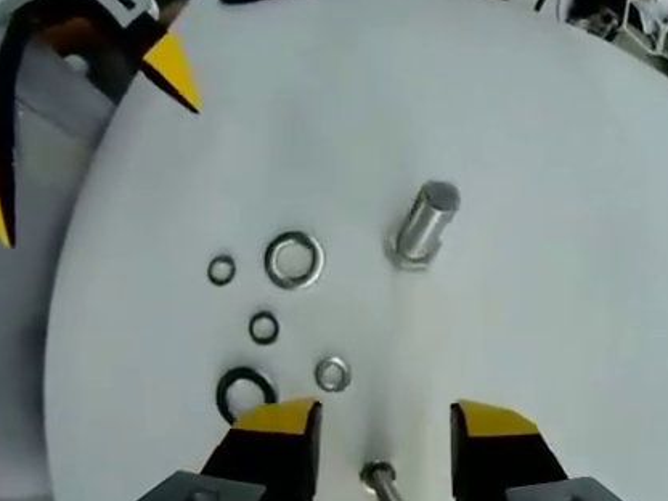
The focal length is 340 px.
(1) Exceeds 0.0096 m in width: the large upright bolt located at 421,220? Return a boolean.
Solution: true
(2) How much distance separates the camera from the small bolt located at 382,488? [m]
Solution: 0.129 m
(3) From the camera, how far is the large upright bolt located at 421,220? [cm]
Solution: 15.9 cm
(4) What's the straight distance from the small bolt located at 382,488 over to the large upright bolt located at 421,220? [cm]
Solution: 12.7 cm
